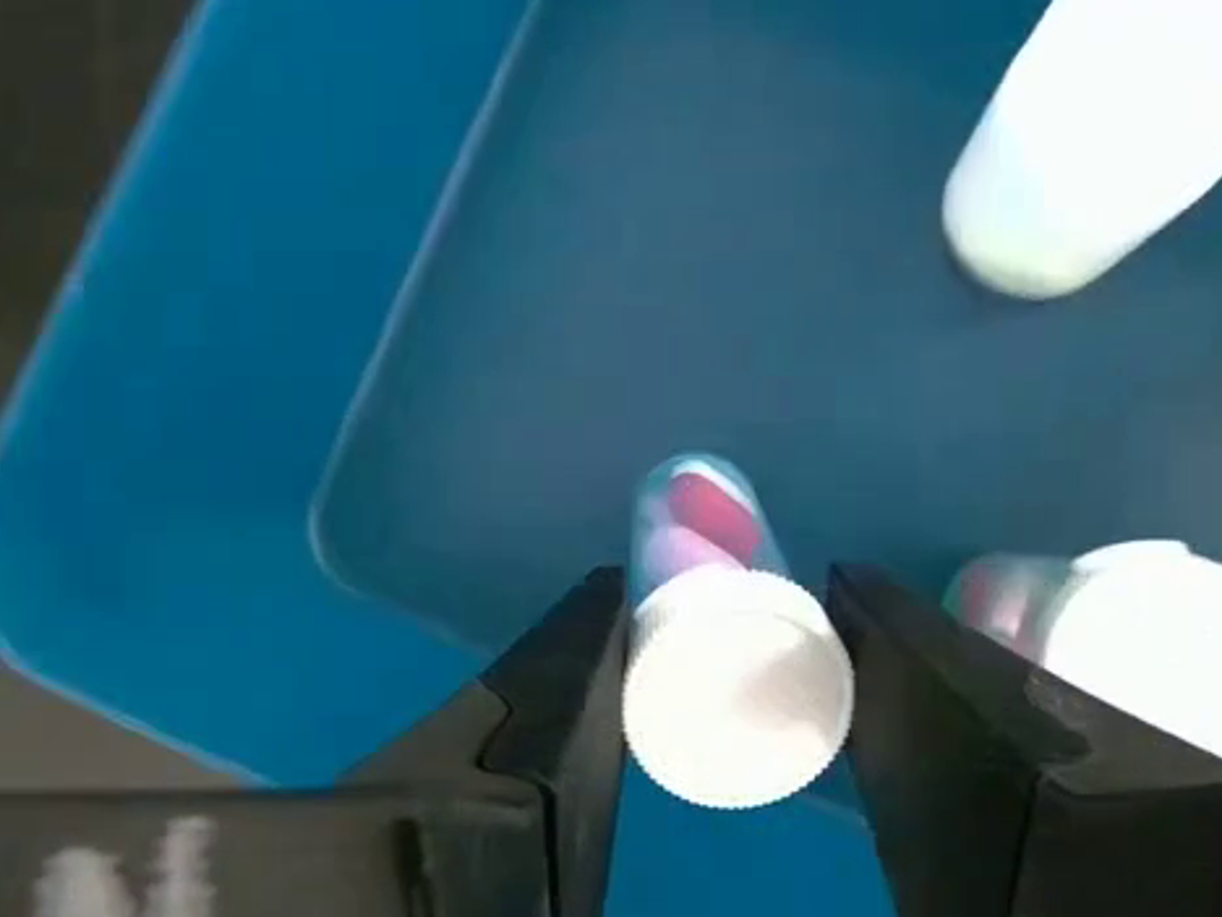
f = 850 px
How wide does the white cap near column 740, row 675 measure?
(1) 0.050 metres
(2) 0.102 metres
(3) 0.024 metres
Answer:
(3) 0.024 metres
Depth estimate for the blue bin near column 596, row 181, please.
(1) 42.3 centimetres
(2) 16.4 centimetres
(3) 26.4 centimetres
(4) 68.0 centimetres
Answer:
(2) 16.4 centimetres
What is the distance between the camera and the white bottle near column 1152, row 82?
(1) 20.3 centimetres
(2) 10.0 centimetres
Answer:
(2) 10.0 centimetres
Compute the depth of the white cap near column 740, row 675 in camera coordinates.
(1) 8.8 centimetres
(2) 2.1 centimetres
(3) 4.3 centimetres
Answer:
(1) 8.8 centimetres
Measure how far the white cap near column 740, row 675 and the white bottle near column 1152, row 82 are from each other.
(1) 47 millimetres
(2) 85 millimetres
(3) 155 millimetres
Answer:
(2) 85 millimetres
